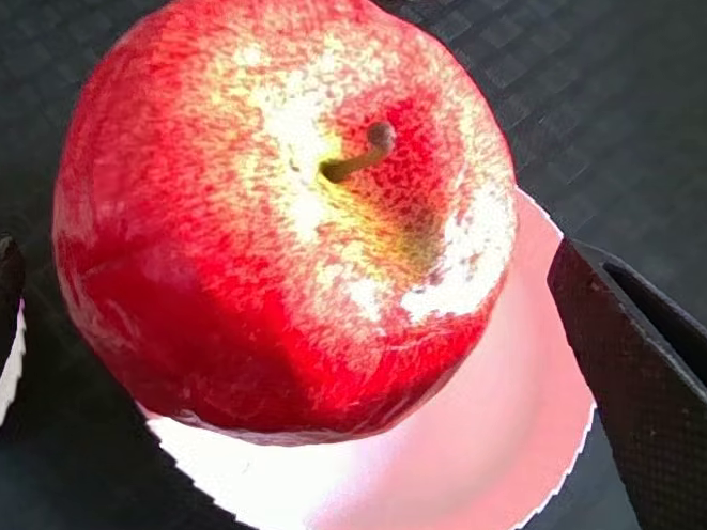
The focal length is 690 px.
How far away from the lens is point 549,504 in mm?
162

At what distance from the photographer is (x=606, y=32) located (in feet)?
0.743

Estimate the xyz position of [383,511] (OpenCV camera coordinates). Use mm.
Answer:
(6, 52, 148)

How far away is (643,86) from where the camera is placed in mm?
220

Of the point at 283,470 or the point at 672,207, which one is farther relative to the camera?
the point at 672,207

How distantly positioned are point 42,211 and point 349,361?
112 mm

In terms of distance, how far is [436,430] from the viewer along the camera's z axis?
160mm

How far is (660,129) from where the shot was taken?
214mm

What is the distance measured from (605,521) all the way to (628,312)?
7.9cm

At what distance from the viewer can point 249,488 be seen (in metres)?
0.142

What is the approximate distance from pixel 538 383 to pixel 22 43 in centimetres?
16.8

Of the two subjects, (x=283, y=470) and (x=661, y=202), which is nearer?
(x=283, y=470)

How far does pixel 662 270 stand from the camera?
0.636 ft

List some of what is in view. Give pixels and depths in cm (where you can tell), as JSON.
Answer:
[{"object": "red apple", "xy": [283, 203]}, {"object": "small white paper plate", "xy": [456, 470], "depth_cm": 15.5}]

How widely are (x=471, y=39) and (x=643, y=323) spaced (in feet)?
0.445

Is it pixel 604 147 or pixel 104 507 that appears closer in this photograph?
pixel 104 507

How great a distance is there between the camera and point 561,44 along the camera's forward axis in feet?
0.725

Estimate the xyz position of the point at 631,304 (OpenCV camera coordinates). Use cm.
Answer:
(3.9, 0.6, 10.7)
